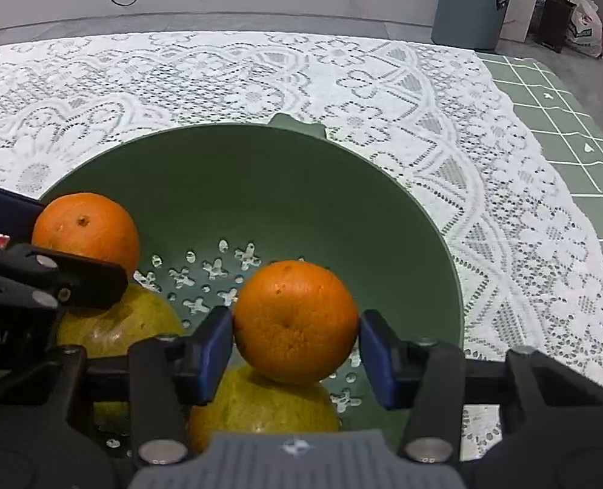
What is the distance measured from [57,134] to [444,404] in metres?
0.39

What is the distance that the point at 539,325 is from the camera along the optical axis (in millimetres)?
259

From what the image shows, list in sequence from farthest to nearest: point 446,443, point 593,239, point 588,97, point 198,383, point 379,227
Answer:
1. point 588,97
2. point 593,239
3. point 379,227
4. point 198,383
5. point 446,443

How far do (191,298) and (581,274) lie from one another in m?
0.27

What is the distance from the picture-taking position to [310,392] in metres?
0.17

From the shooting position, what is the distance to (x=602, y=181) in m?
0.36

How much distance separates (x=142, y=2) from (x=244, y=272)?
164.9 centimetres

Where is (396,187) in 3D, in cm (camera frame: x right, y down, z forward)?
(4.5, -2.7, 21.2)

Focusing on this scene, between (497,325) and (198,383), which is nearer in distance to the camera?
(198,383)

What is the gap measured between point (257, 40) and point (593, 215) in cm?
40.5

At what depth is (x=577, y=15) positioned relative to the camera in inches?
59.62

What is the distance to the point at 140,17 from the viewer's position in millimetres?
1520

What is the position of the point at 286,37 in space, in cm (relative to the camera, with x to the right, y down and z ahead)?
(-1.7, -24.5, 49.9)

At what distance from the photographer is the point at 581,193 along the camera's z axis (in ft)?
1.14

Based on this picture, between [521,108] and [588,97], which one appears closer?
[521,108]

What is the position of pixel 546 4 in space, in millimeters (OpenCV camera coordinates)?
(1037, -985, 1502)

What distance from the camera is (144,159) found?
229 mm

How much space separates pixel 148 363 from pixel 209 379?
0.02 meters

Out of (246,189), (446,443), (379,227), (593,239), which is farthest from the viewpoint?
(593,239)

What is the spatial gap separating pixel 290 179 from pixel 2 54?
50.5 centimetres

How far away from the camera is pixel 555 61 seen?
1.54 metres

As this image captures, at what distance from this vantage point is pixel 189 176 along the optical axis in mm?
244
